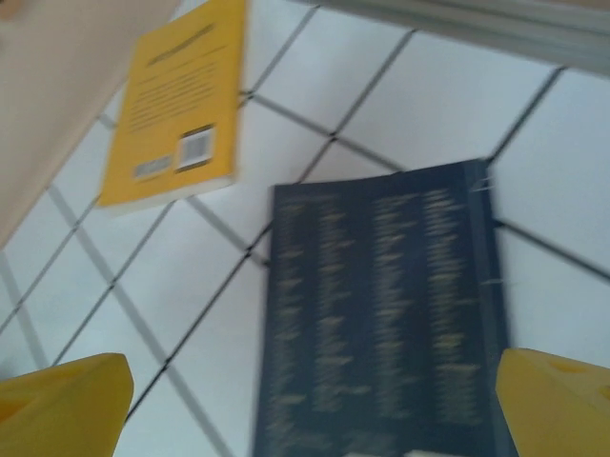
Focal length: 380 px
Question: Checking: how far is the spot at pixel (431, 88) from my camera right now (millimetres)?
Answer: 241 millimetres

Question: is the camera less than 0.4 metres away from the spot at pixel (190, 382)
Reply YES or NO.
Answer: YES

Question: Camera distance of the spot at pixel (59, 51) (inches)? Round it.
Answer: 16 inches

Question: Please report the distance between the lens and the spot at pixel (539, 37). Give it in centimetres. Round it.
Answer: 21 centimetres

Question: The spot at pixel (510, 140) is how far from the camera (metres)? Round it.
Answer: 0.21 metres

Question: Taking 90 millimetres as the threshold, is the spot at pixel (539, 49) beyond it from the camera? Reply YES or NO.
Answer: YES

